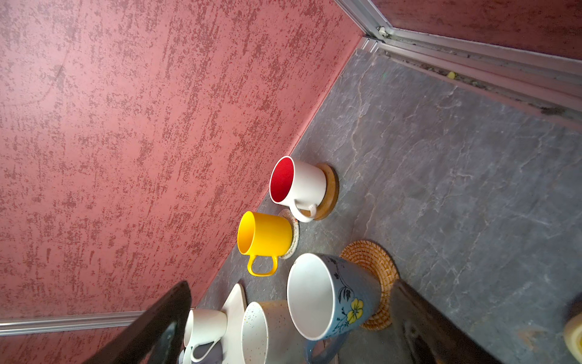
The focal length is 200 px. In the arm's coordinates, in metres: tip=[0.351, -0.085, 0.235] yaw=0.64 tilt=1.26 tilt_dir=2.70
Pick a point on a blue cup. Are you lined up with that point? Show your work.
Blue cup: pixel (334, 292)
Going straight down, the gripper lands at: (469, 296)
Offset right in the image: about -0.075 m
Offset up in the image: about 0.005 m
Image right, in the arm's axes = (cos(yaw), sin(yaw)) = (cos(0.64), sin(0.64)) = (0.802, 0.597)
Image up, in the arm's axes = (-sin(yaw), cos(yaw)) = (-0.597, 0.802)
Move = offset right * image right + offset up * image up = -0.075 * (0.802, 0.597) + 0.005 * (-0.597, 0.802) = (-0.063, -0.041) m
Target = tip + move = (0.351, -0.085) + (-0.063, -0.041) = (0.288, -0.126) m
Distance to move = sqrt((-0.063)^2 + (-0.041)^2) = 0.075 m
Lined up (within 0.02 m)? 0.075 >= 0.02, so no
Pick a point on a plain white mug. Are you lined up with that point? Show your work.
Plain white mug: pixel (298, 183)
Going straight down, the gripper lands at: (469, 296)
Offset right in the image: about -0.152 m
Offset up in the image: about 0.161 m
Image right, in the arm's axes = (cos(yaw), sin(yaw)) = (cos(0.64), sin(0.64)) = (0.802, 0.597)
Image up, in the arm's axes = (-sin(yaw), cos(yaw)) = (-0.597, 0.802)
Move = offset right * image right + offset up * image up = -0.152 * (0.802, 0.597) + 0.161 * (-0.597, 0.802) = (-0.218, 0.038) m
Target = tip + move = (0.351, -0.085) + (-0.218, 0.038) = (0.133, -0.047) m
Distance to move = sqrt((-0.218)^2 + 0.038^2) = 0.221 m
Lined up (within 0.02 m)? 0.221 >= 0.02, so no
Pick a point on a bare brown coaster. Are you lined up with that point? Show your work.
Bare brown coaster: pixel (326, 206)
Going straight down, the gripper lands at: (469, 296)
Offset right in the image: about -0.162 m
Offset up in the image: about 0.142 m
Image right, in the arm's axes = (cos(yaw), sin(yaw)) = (cos(0.64), sin(0.64)) = (0.802, 0.597)
Image up, in the arm's axes = (-sin(yaw), cos(yaw)) = (-0.597, 0.802)
Move = offset right * image right + offset up * image up = -0.162 * (0.802, 0.597) + 0.142 * (-0.597, 0.802) = (-0.215, 0.017) m
Target = tip + move = (0.351, -0.085) + (-0.215, 0.017) = (0.136, -0.068) m
Distance to move = sqrt((-0.215)^2 + 0.017^2) = 0.216 m
Lined up (within 0.02 m)? 0.216 >= 0.02, so no
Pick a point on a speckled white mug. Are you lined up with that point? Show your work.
Speckled white mug: pixel (271, 342)
Going straight down, the gripper lands at: (469, 296)
Offset right in the image: about -0.225 m
Offset up in the image: about -0.048 m
Image right, in the arm's axes = (cos(yaw), sin(yaw)) = (cos(0.64), sin(0.64)) = (0.802, 0.597)
Image up, in the arm's axes = (-sin(yaw), cos(yaw)) = (-0.597, 0.802)
Move = offset right * image right + offset up * image up = -0.225 * (0.802, 0.597) + (-0.048) * (-0.597, 0.802) = (-0.152, -0.173) m
Target = tip + move = (0.351, -0.085) + (-0.152, -0.173) = (0.199, -0.258) m
Distance to move = sqrt((-0.152)^2 + (-0.173)^2) = 0.230 m
Lined up (within 0.02 m)? 0.230 >= 0.02, so no
